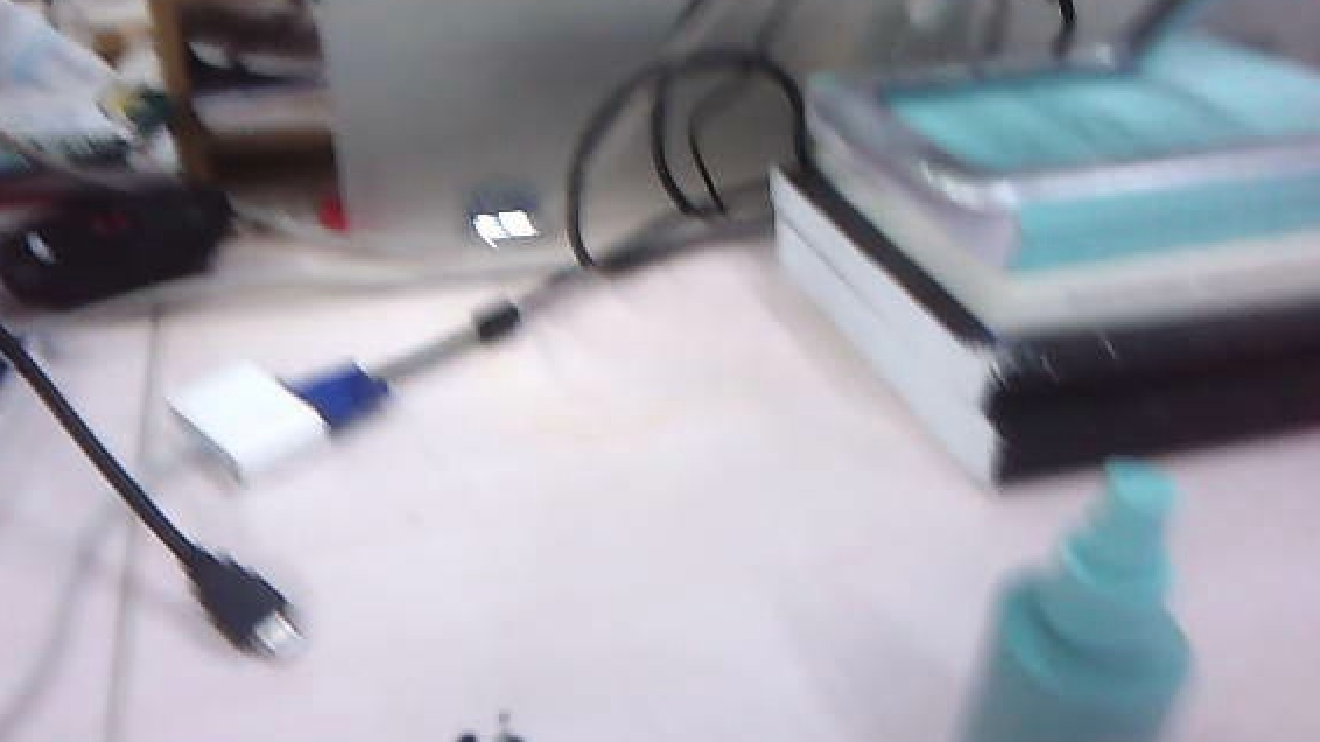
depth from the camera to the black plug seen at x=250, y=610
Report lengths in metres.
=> 0.345 m
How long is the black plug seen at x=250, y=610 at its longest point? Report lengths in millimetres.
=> 44 mm
